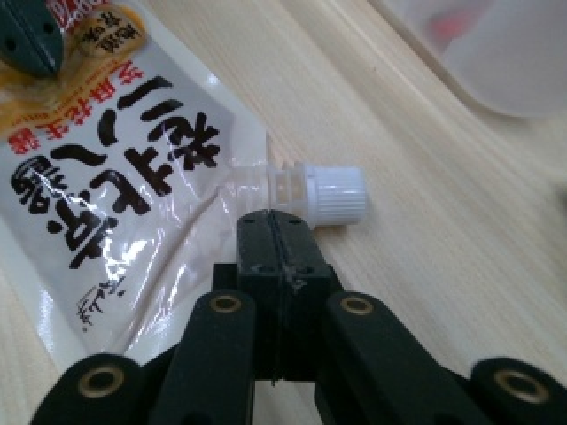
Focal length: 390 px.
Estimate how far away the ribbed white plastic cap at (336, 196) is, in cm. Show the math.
Actual size ≈ 1.7 cm
Endpoints: (334, 166), (338, 223)
Size in pixels = sqrt((338 - 334)^2 + (223 - 166)^2) = 57 px
Depth = focal length * actual size / size in pixels = 390 * 1.7 / 57 = 11.6 cm
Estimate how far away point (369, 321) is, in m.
0.064
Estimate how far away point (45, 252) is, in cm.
10.3
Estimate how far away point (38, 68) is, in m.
0.111
